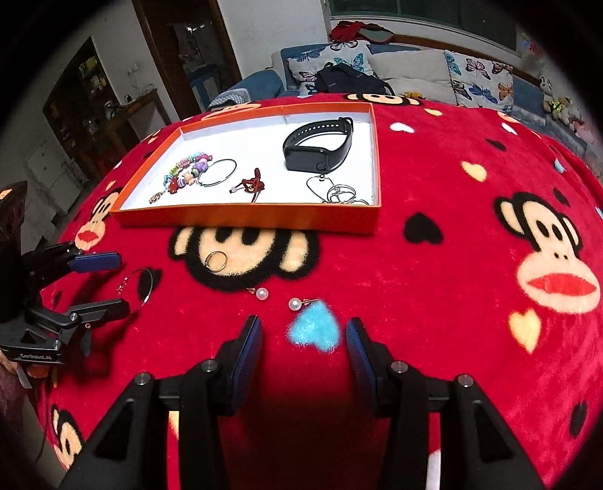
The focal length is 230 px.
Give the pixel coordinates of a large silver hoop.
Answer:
(140,287)

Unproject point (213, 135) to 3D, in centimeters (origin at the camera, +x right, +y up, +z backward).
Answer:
(-13.6, 19.1, -29.9)

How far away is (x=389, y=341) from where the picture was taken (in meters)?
0.118

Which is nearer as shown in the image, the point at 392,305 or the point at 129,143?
the point at 392,305

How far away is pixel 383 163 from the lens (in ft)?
0.662

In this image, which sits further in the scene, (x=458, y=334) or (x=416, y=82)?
(x=416, y=82)

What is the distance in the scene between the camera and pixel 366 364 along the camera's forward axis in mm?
82

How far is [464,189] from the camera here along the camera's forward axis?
0.549ft

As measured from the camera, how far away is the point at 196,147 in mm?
290

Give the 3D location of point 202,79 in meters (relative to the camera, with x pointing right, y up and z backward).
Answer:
(-1.331, 2.419, -2.169)

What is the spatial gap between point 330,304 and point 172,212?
155 millimetres

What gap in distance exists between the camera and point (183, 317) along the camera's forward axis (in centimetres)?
14.6

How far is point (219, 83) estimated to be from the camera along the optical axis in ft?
8.242

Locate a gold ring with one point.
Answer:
[216,261]

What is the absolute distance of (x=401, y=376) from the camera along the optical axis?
0.070m

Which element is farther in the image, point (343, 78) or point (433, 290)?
point (343, 78)

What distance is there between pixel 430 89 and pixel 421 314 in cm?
162.8

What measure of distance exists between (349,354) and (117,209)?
0.976 ft

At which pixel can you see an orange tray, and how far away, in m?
[245,217], 0.169 m

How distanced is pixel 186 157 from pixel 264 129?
111 mm

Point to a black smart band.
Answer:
(320, 145)
